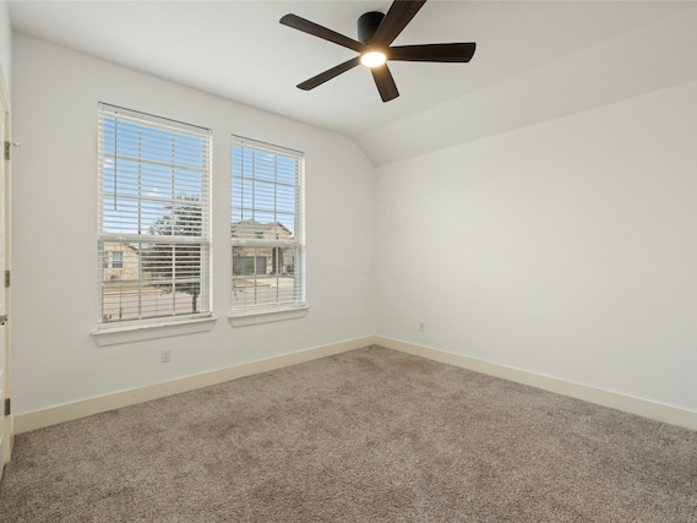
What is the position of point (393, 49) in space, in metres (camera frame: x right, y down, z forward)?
(0.28, -1.31, 2.28)

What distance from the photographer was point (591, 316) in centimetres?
323

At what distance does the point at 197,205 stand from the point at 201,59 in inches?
48.3

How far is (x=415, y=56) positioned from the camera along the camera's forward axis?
90.7 inches

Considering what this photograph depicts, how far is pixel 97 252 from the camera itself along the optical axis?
9.38 ft

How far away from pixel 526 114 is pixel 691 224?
5.16 feet

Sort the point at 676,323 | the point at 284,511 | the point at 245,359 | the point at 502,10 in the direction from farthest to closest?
the point at 245,359 → the point at 676,323 → the point at 502,10 → the point at 284,511

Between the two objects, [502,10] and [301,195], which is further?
[301,195]

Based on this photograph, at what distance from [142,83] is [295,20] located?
182cm

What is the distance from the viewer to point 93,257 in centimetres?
283

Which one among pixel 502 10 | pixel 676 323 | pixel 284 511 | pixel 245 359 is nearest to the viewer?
pixel 284 511

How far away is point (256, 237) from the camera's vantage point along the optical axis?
12.8ft

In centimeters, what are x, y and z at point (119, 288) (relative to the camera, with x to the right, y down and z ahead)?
(-188, 22, 299)

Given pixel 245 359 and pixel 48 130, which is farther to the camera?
pixel 245 359

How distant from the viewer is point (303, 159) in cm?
427

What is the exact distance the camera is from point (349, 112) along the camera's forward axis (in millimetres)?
3915

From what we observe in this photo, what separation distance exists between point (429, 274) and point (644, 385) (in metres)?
2.19

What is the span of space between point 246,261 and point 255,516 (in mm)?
2489

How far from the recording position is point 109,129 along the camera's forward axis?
2.93m

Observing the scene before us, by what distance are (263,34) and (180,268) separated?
2.05 meters

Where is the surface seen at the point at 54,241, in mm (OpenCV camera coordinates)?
(-2151, -144, 2663)

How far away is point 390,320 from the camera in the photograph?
16.1 feet
